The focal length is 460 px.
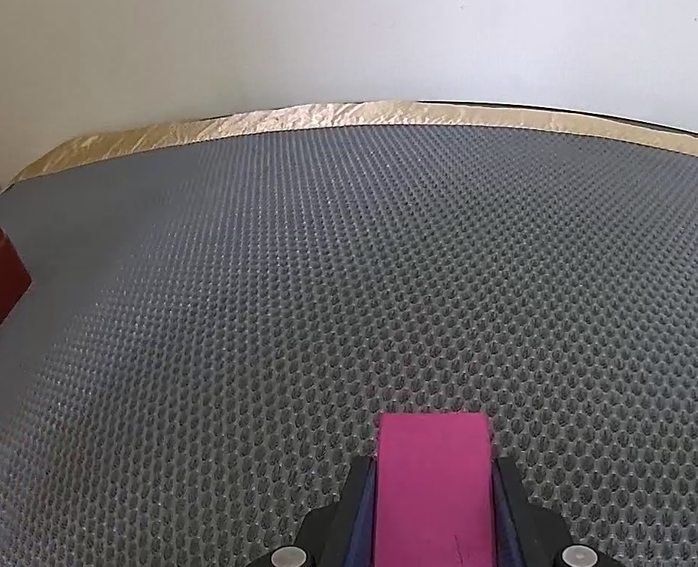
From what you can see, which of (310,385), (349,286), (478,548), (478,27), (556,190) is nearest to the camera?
(478,548)

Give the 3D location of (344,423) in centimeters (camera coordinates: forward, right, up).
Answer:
(15.3, -0.2, -4.8)

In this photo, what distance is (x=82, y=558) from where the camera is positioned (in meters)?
0.13

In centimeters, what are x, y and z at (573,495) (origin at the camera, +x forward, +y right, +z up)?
(11.6, 6.7, -6.3)

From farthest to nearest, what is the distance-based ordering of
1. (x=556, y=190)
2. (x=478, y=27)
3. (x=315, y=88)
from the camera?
(x=315, y=88)
(x=478, y=27)
(x=556, y=190)

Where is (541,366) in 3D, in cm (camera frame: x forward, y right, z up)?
(15.5, 7.0, -3.0)

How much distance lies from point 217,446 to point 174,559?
4.6 cm

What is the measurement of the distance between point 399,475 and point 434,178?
0.20m

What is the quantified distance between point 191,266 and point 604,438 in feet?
0.72

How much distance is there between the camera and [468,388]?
0.15 metres

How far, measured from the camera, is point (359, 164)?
306 millimetres

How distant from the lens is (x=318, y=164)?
12.48 inches

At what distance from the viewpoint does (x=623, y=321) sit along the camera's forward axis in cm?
16.4

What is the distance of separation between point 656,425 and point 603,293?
6.8 centimetres

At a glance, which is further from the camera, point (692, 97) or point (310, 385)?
point (692, 97)

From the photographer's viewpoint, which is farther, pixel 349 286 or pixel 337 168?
pixel 337 168

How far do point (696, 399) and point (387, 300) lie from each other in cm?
13.3

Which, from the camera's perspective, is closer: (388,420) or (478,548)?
(478,548)

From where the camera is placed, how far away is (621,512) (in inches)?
4.21

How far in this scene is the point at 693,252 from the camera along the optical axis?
189 mm

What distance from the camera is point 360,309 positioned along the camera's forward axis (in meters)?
0.20

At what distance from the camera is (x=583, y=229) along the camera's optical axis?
0.705 feet

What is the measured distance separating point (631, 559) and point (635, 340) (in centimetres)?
9.0
